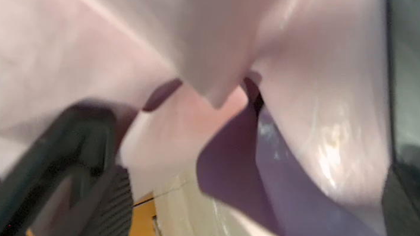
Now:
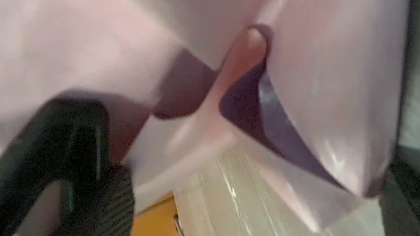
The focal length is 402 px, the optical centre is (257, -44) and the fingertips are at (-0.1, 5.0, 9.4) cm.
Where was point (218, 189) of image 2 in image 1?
[196, 192]
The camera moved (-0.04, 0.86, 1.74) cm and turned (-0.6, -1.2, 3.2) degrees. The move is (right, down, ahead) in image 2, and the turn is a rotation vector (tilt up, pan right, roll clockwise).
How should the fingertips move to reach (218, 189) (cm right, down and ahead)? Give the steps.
Match in image 1: (196, 192)
Lens distortion: small
Without the rotation = (196, 192) rotated by (0.6, 1.2, -3.2) degrees = (218, 189)
Shift in x = 218 - 218 = 0 px, too small to triangulate
Estimated depth: about 29.6 cm
Right of the camera: about -2.9 cm
Down from the camera: about 16.1 cm
Offset = (right, down, depth) - fingertips = (-2.9, 16.1, 29.6) - (-0.1, 5.0, 9.4) = (-2.8, 11.1, 20.2) cm
Is that point where the fingertips would close? no
